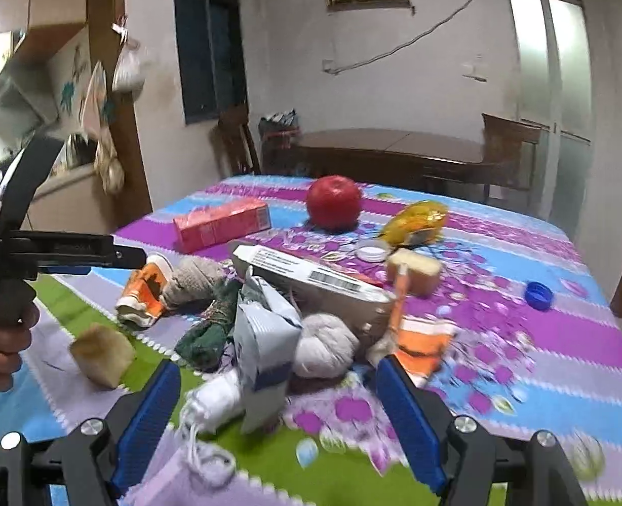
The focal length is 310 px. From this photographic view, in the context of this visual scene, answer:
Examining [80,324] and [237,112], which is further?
[237,112]

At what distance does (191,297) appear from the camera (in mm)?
288

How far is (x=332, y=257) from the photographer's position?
375mm

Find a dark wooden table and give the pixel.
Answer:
(389,145)

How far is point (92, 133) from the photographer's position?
113.7 centimetres

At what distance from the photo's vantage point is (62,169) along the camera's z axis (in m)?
1.283

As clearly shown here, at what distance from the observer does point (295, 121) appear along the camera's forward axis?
2.136m

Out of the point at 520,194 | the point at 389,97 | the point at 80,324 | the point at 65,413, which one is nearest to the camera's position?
the point at 65,413

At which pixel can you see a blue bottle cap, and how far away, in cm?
(539, 294), 27.4 cm

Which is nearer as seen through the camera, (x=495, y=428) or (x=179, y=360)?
(x=495, y=428)

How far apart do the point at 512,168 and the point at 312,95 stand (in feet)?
5.058

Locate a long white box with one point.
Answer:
(313, 279)

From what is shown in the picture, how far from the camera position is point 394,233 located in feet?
1.283

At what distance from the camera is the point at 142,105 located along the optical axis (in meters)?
1.240

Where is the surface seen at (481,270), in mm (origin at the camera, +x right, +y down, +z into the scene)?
(212, 16, 345)

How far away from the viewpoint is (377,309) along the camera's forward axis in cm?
21.6

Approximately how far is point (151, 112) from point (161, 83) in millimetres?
188

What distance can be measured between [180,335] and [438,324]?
227 millimetres

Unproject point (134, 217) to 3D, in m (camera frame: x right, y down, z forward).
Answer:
(-0.932, -0.212, 1.473)

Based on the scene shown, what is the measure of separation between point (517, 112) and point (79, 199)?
2.643 m
